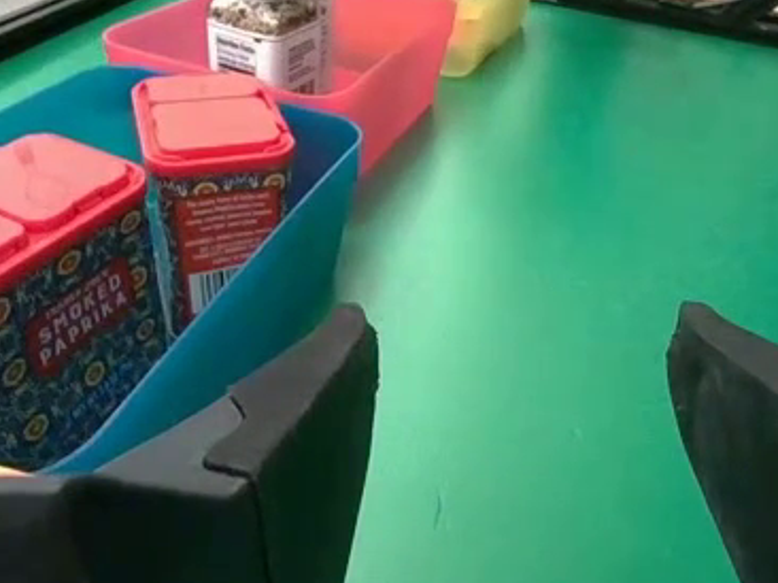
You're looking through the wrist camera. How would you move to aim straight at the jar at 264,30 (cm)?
10.3 cm to the left, 3.0 cm up

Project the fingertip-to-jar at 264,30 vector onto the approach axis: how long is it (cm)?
24.4 cm

